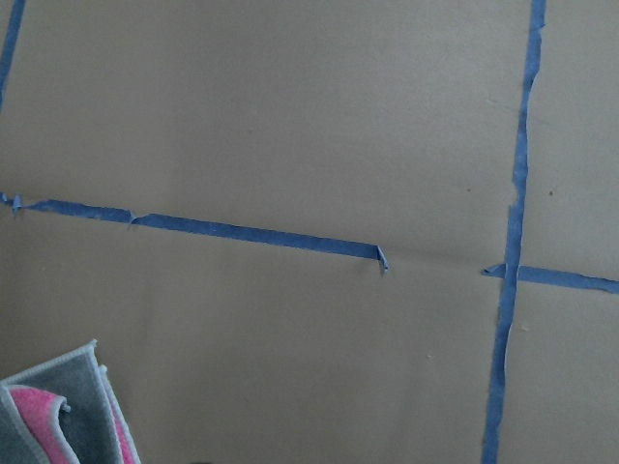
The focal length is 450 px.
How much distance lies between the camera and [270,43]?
1.114ft

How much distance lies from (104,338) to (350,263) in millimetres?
184

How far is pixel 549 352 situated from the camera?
0.30 meters

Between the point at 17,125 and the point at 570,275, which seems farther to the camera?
the point at 17,125

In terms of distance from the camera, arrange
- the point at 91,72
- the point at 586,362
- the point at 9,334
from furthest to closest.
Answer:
1. the point at 91,72
2. the point at 9,334
3. the point at 586,362

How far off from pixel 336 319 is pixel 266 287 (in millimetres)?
54

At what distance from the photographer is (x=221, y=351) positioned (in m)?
0.32

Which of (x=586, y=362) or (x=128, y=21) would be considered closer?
(x=586, y=362)

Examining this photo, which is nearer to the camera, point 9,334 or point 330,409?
point 330,409

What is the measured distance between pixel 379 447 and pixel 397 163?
0.641 feet

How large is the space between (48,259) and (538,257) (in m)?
0.35

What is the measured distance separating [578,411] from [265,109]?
300 millimetres

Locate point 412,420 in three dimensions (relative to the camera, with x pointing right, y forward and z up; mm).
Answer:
(68, 300, -128)

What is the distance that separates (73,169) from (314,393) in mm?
244

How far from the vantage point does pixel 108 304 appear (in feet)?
1.06

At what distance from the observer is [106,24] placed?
0.35 metres

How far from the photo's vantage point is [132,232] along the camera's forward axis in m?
0.33

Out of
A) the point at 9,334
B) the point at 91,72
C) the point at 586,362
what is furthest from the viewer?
the point at 91,72

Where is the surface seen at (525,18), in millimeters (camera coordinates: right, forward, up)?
(158, 328, 156)

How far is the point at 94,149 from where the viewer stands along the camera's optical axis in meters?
0.34

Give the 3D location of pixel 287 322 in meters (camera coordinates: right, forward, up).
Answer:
(-0.016, 0.314, -0.065)

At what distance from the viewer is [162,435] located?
1.018ft

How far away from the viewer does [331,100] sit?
1.086 ft
